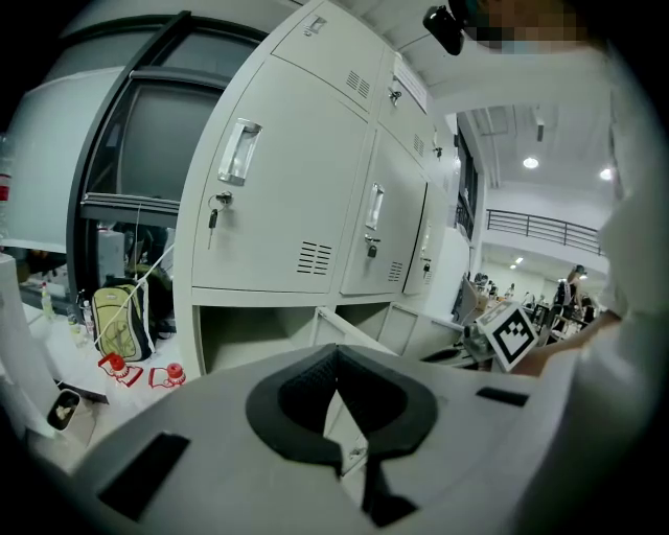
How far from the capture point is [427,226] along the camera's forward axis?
1.675ft

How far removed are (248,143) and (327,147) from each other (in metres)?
0.147

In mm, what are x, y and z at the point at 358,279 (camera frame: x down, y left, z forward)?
(29, -55, 379)

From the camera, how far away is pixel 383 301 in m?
0.480

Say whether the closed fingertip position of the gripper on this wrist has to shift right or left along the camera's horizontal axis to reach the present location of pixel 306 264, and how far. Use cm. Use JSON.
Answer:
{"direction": "left", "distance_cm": 6.3}

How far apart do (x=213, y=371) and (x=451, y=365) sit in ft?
1.592

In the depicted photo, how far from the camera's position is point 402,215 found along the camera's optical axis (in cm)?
44.0

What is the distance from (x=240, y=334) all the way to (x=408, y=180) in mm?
724

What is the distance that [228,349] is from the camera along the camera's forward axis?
0.374 meters

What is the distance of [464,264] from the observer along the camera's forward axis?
0.910m

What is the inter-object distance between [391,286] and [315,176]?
1.261ft

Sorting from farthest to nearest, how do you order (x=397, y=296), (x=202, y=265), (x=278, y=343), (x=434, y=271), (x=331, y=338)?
(x=434, y=271), (x=397, y=296), (x=278, y=343), (x=331, y=338), (x=202, y=265)

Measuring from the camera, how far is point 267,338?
0.484 m

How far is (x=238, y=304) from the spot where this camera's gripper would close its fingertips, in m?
0.217

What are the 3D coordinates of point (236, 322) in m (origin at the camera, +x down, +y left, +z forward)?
(0.200, 0.358, 0.504)

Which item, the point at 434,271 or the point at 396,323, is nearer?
the point at 396,323

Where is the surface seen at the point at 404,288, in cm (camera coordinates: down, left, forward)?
(7.7, -24.8, 54.0)

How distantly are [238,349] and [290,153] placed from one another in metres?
0.509

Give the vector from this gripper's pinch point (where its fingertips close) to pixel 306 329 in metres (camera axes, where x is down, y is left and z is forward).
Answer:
(0.129, 0.091, 0.330)

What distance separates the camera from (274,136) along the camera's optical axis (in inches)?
8.12

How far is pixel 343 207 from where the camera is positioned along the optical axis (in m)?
0.317

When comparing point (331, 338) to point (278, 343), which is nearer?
point (331, 338)

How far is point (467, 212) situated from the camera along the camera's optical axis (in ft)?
11.940

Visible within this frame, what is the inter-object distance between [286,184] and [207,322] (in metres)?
0.522

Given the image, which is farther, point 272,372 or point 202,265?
point 202,265

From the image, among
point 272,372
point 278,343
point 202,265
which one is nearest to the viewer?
point 272,372

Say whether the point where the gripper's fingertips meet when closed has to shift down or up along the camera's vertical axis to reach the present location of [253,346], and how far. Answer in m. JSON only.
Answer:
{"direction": "down", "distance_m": 0.190}
